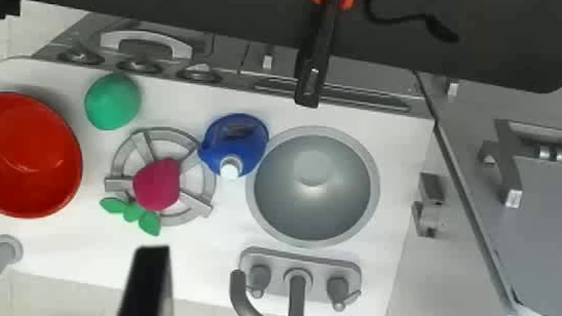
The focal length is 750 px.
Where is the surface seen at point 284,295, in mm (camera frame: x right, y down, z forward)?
(3, 177, 958)

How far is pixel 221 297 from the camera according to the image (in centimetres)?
99.0

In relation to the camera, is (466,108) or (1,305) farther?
(1,305)

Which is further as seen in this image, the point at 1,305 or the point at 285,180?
the point at 1,305

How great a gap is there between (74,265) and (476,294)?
575 mm

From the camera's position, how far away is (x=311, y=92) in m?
0.524

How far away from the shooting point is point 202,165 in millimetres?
924

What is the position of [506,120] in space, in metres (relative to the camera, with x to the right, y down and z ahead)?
(0.270, -0.044, 0.926)

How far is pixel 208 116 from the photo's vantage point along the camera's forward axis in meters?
0.892

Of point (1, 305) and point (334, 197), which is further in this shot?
point (1, 305)

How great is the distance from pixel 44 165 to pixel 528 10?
0.617 m

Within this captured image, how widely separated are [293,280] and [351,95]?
23.7cm

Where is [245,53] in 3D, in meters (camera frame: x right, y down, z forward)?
(-0.050, -0.142, 1.040)

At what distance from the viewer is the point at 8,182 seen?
91.9 centimetres

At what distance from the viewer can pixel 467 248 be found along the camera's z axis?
0.661m

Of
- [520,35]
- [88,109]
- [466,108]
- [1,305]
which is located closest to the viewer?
[520,35]

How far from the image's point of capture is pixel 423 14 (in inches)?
21.01

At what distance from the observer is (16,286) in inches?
63.17

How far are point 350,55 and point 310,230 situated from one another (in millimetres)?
416

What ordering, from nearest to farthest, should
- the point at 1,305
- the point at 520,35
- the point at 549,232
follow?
the point at 520,35 → the point at 549,232 → the point at 1,305

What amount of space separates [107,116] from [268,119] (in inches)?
7.36

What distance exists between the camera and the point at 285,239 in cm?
93.5

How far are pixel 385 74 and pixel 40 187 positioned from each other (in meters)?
0.481
